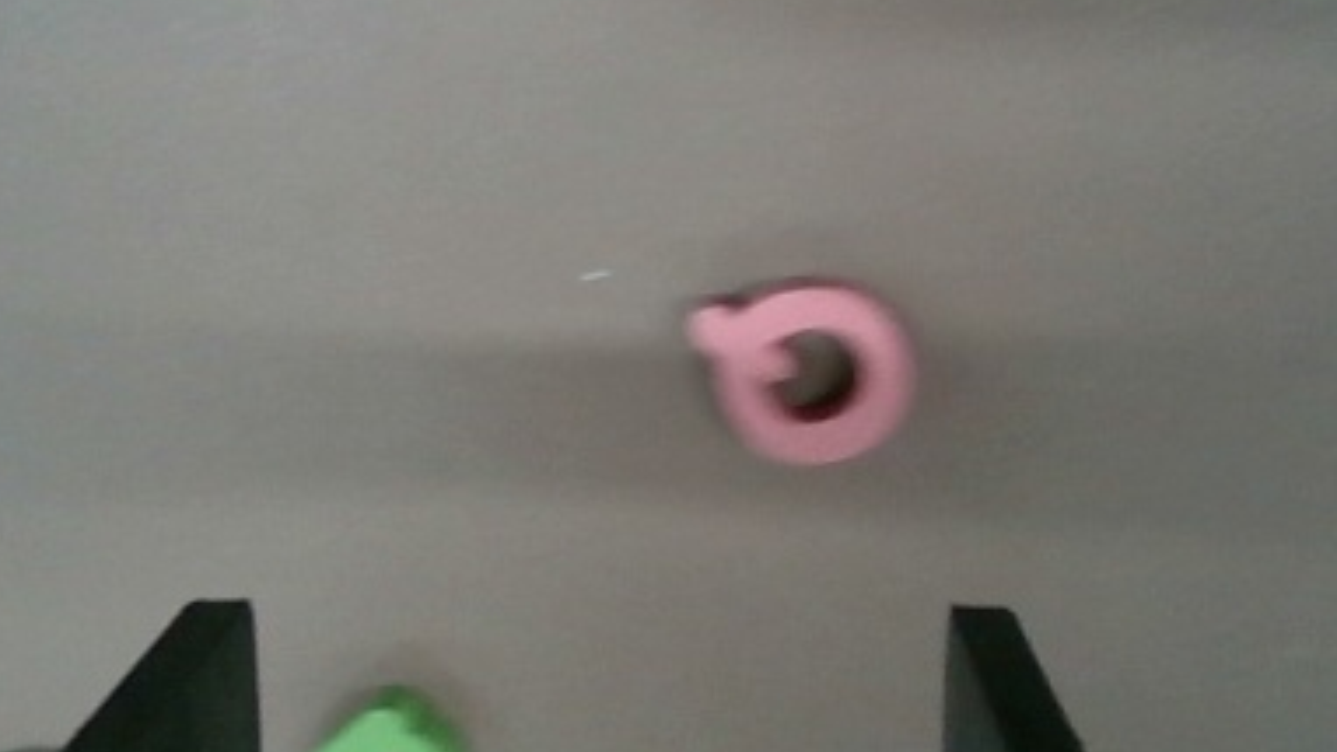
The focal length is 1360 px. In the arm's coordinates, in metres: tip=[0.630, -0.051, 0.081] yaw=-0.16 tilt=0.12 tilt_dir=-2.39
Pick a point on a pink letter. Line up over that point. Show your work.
Pink letter: at (806, 376)
Where the gripper would land: (661, 435)
Error right in the picture: about 0.027 m
Error up in the picture: about 0.011 m
Picture right, in the arm's axes = (cos(yaw), sin(yaw)) = (cos(-0.16), sin(-0.16)) = (0.987, -0.159)
Picture up, in the arm's axes = (-sin(yaw), cos(yaw)) = (0.159, 0.987)
Move = error right * picture right + error up * picture up = 0.027 * (0.987, -0.159) + 0.011 * (0.159, 0.987) = (0.028, 0.007) m
Goal = tip + move = (0.630, -0.051) + (0.028, 0.007) = (0.658, -0.044) m
Distance to move = sqrt(0.028^2 + 0.007^2) = 0.029 m
Lined up already (within 0.02 m)? 0.029 >= 0.02, so no
